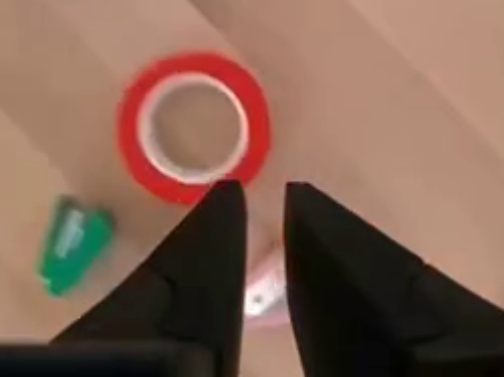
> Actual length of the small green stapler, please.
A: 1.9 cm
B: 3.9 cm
B
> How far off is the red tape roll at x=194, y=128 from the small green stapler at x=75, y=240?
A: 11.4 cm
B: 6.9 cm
B
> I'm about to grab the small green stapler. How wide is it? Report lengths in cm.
2.5 cm
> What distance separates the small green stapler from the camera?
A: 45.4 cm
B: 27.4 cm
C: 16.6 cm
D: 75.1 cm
B
